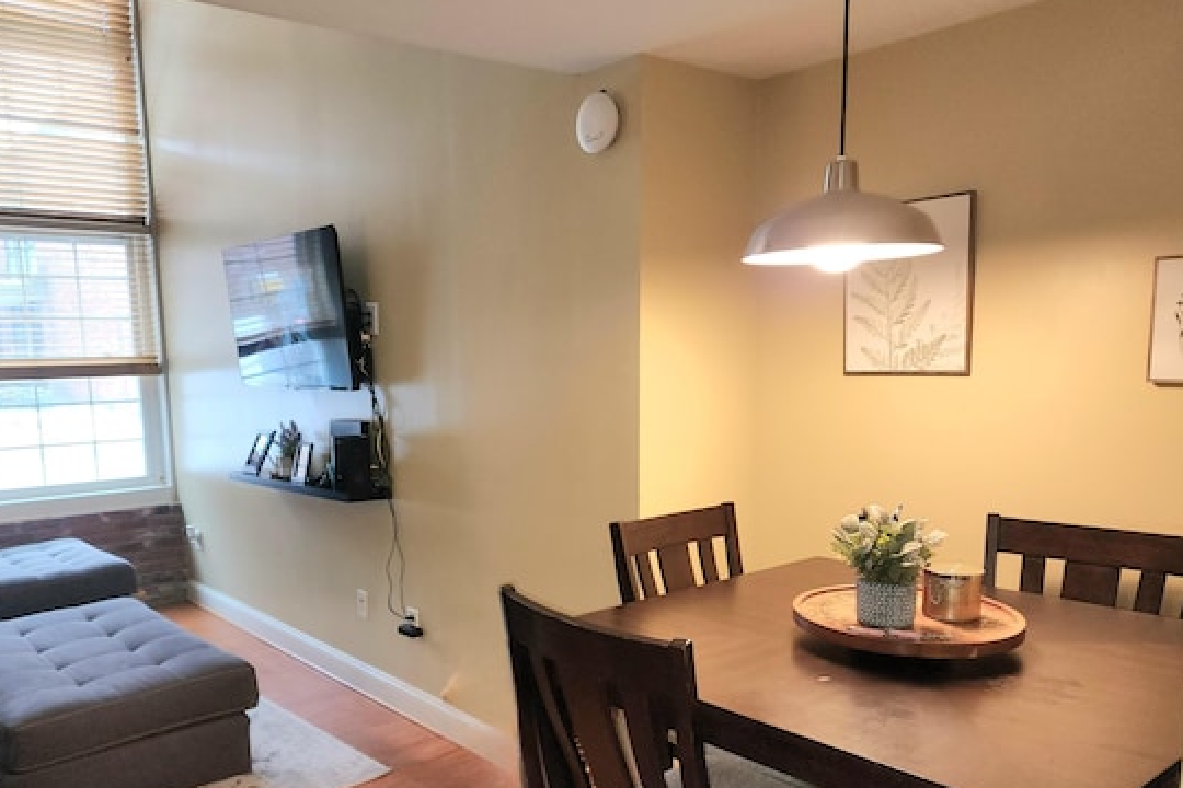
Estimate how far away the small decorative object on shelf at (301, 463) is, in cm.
385.2
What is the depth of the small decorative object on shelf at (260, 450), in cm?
425.8
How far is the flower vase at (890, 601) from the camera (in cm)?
178.2
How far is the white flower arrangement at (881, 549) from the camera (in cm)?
178.4
